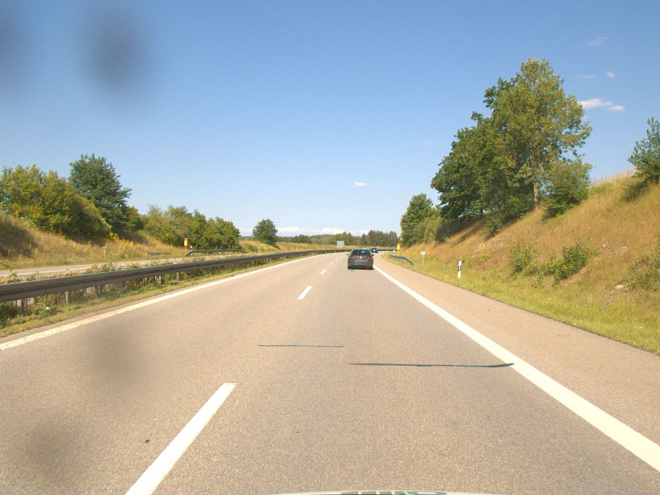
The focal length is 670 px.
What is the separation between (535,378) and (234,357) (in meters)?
3.87

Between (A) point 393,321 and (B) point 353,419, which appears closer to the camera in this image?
(B) point 353,419

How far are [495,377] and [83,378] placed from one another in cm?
475

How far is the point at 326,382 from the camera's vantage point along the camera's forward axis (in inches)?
296

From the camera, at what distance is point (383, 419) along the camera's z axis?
5852mm

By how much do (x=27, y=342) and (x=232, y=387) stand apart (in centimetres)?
442

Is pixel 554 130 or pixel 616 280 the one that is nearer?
pixel 616 280

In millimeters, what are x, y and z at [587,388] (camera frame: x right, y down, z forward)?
(2846, 1484, 7259)

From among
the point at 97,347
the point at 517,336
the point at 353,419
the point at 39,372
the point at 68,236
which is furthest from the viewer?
the point at 68,236

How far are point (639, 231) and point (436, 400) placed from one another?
22338 millimetres

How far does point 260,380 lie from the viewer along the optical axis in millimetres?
7403

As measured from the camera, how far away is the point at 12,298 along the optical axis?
12.0 metres

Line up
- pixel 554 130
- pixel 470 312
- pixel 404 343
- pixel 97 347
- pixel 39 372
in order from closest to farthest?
pixel 39 372, pixel 97 347, pixel 404 343, pixel 470 312, pixel 554 130

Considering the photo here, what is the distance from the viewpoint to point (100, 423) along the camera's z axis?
5.62 meters

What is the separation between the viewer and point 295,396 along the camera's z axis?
266 inches

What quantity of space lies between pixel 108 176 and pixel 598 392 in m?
73.6

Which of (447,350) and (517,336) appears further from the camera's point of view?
(517,336)

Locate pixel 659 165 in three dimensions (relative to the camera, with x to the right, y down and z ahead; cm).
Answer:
(1547, -367, 3065)

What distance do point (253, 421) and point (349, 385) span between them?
1745 mm

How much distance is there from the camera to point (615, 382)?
25.1ft

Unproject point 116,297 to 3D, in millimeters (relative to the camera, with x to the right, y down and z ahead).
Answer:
(-5334, 1203, 16964)

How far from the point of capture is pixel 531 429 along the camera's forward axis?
5652 millimetres

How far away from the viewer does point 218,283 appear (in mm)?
24466
